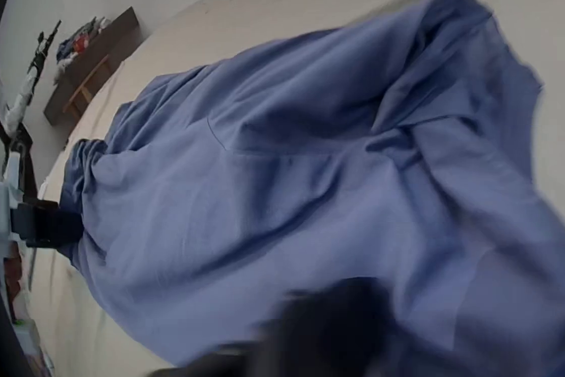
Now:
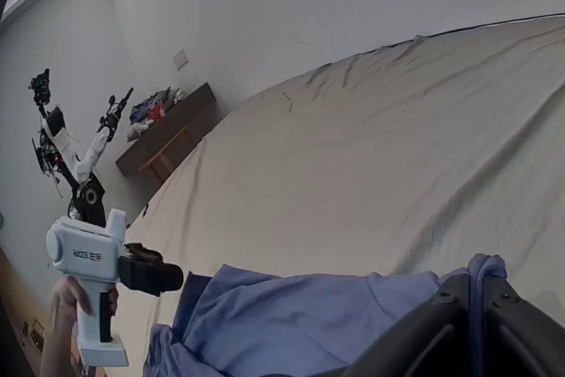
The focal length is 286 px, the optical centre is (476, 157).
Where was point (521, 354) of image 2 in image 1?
on the gripper
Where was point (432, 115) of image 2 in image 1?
out of view
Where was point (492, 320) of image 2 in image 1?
on the gripper
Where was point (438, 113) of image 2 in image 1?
out of view
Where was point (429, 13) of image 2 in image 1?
out of view
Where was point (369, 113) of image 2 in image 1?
out of view
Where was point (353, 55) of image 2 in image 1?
out of view
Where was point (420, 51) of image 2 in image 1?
out of view
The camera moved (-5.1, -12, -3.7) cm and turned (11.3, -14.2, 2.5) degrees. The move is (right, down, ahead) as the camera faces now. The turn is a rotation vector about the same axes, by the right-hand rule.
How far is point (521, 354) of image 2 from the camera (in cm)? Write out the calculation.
In image 1: it moves with the camera, so can't triangulate
Depth ≈ 6.2 cm
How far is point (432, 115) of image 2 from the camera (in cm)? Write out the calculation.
In image 1: out of view, so can't triangulate
Depth ≈ 55.0 cm
